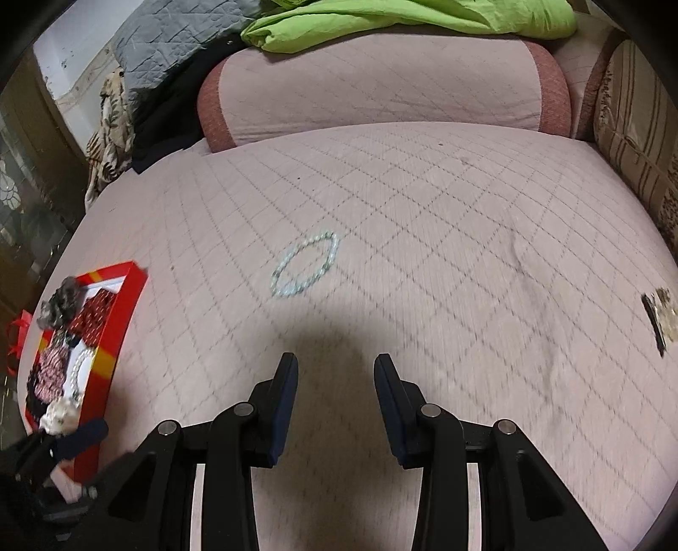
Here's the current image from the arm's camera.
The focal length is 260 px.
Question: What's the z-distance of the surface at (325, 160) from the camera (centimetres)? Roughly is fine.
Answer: The depth is 31 centimetres.

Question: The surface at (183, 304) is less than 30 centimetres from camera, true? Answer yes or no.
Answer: Yes.

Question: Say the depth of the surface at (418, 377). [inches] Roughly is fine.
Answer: Roughly 6 inches.

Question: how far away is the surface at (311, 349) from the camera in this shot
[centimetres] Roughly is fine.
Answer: The camera is 18 centimetres from the surface at (311, 349).

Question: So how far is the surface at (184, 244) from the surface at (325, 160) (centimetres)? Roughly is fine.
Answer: Close to 21 centimetres.

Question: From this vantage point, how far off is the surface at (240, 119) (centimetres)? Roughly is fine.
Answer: Around 41 centimetres.

